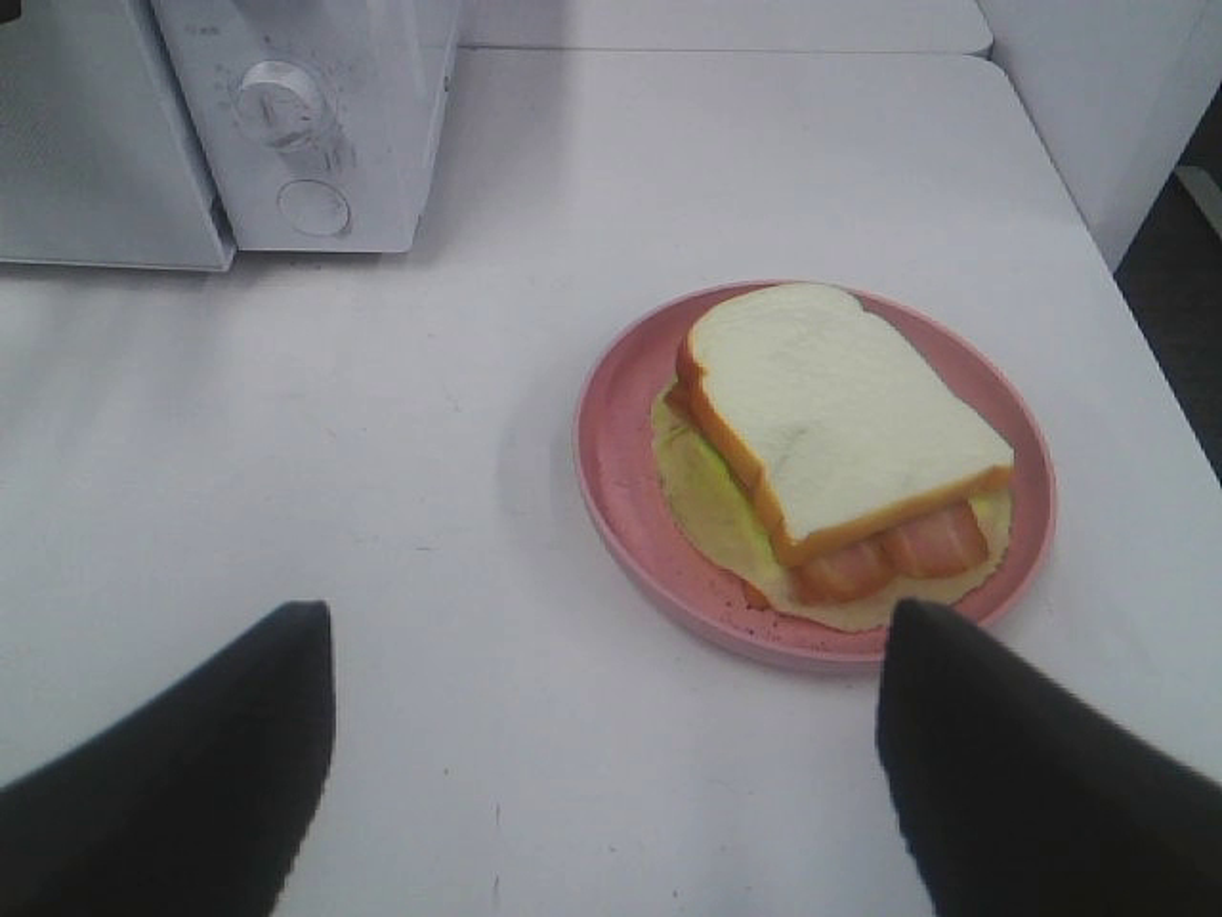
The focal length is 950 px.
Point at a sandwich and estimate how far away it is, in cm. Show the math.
Position in the image: (825, 469)
Edge pixels: (690, 329), (953, 601)
Span in the image = sqrt((953 - 690)^2 + (601 - 329)^2) = 378 px
Physical span: about 16.1 cm
Depth = focal length * physical span / span in the image = 950 * 16.1 / 378 = 40.5 cm
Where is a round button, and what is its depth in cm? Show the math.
Position in the image: (312, 205)
Edge pixels: (279, 208), (348, 208)
Span in the image = 348 - 279 = 69 px
Physical span: about 3.5 cm
Depth = focal length * physical span / span in the image = 950 * 3.5 / 69 = 48.2 cm
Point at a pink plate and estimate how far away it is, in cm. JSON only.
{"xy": [701, 597], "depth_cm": 39.5}
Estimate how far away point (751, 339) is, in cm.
43.1
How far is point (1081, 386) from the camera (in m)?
0.487
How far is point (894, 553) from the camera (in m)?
0.388
